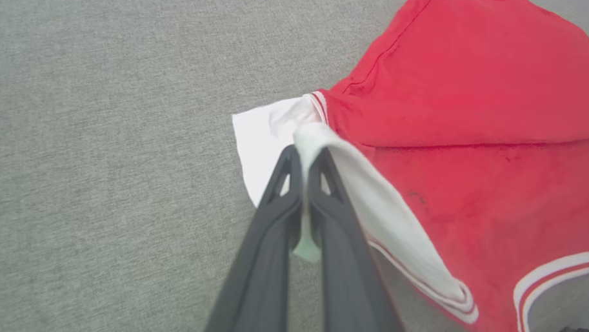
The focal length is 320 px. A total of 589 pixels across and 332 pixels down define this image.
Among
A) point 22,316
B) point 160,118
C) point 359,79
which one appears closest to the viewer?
point 22,316

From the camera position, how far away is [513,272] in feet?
0.661

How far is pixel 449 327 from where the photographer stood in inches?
7.57

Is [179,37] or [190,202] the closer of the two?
[190,202]

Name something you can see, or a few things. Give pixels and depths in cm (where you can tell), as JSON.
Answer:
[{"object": "white sleeve", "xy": [268, 132]}, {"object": "garment", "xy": [486, 88], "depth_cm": 25.6}]

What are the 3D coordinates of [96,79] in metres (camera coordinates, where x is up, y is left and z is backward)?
(0.059, 0.136, -0.218)

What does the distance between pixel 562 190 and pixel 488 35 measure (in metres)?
0.159

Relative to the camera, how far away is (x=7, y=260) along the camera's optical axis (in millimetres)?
173

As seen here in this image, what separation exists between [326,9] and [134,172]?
20.8 centimetres

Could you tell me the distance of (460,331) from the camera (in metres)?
0.193

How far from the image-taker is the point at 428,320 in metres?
0.193

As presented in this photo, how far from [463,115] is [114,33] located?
0.277 meters

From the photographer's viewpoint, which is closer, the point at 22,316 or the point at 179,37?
the point at 22,316

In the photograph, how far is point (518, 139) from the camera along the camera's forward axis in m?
0.237

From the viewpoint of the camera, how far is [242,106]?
8.72 inches

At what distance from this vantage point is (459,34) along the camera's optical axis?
279 mm

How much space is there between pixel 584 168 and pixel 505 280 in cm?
13.5

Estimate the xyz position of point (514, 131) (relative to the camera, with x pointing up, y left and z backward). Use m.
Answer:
(0.027, -0.177, -0.237)
